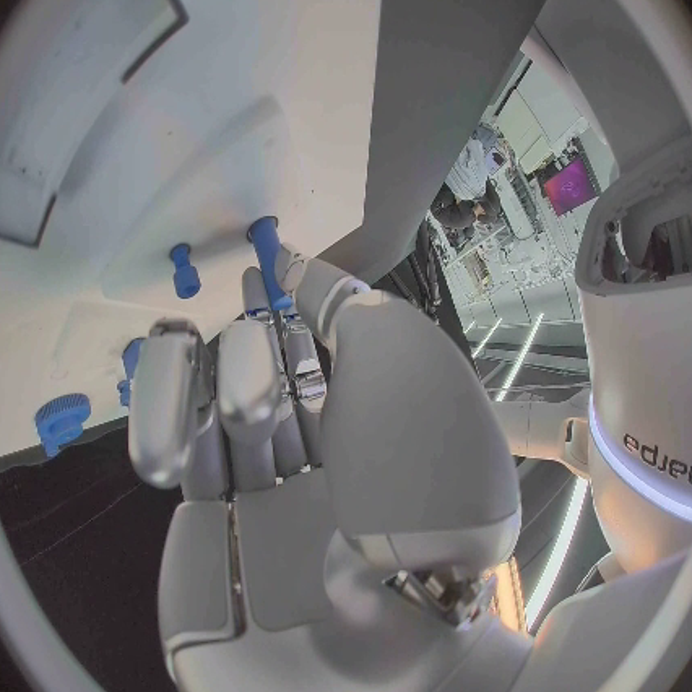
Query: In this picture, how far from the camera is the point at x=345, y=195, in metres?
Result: Its depth is about 0.155m.
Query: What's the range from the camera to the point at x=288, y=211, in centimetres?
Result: Maybe 12.8cm.
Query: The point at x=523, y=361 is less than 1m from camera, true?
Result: No.
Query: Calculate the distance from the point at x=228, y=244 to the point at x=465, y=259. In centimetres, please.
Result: That's roughly 381.1cm.
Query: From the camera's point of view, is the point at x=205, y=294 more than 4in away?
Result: Yes.
